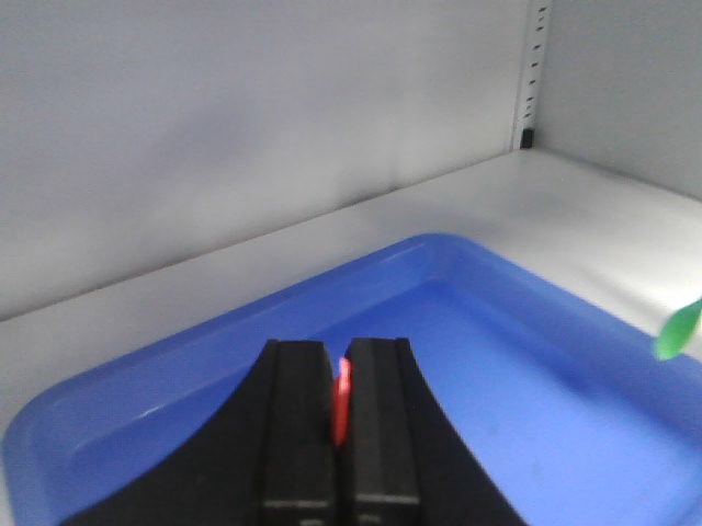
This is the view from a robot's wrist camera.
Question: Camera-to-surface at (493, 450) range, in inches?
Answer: 11.2 in.

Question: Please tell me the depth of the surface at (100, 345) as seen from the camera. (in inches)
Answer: 14.7 in.

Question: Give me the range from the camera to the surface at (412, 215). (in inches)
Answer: 20.8 in.

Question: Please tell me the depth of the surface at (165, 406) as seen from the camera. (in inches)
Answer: 12.5 in.

